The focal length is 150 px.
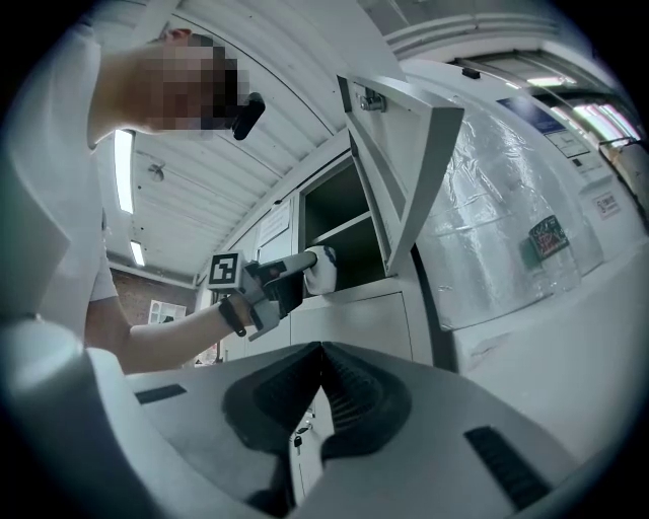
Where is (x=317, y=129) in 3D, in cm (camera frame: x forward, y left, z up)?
(115.5, 6.4, 123.2)

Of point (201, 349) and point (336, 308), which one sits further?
point (336, 308)

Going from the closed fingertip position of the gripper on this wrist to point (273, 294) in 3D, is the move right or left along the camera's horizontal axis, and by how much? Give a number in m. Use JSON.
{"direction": "left", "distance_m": 0.084}

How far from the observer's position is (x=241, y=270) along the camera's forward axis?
226 mm

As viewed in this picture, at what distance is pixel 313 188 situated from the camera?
0.55 m

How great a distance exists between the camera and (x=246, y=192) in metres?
1.68

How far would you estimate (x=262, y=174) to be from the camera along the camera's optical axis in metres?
1.51

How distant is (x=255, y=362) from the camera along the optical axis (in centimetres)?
7.0

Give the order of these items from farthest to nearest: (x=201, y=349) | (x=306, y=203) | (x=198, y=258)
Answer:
(x=198, y=258)
(x=306, y=203)
(x=201, y=349)

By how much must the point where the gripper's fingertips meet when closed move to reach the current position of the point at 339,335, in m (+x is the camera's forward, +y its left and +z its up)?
(0.188, -0.036, -0.096)

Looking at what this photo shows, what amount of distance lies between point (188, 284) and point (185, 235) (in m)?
2.11

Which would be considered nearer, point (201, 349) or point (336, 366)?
point (336, 366)

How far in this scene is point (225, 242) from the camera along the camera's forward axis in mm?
2334

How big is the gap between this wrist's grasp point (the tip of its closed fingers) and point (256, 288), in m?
0.15

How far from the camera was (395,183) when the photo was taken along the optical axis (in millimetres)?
169

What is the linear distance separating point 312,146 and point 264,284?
1594 millimetres

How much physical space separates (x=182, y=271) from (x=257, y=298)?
4.94m

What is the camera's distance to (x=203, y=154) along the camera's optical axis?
1126mm

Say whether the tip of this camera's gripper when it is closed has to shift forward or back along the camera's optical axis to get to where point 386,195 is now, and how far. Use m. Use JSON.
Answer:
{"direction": "forward", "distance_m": 0.078}

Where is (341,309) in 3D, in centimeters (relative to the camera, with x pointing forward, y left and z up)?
(31.1, -3.4, -10.0)

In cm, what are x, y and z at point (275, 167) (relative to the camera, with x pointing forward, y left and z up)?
(146.4, 53.6, 102.5)

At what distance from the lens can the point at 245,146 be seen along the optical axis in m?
1.18

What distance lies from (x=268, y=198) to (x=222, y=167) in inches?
24.45

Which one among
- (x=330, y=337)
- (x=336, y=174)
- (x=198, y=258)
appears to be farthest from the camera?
(x=198, y=258)

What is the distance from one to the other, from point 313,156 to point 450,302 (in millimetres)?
1573

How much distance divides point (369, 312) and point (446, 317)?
0.15 meters

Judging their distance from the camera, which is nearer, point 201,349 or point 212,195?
point 201,349
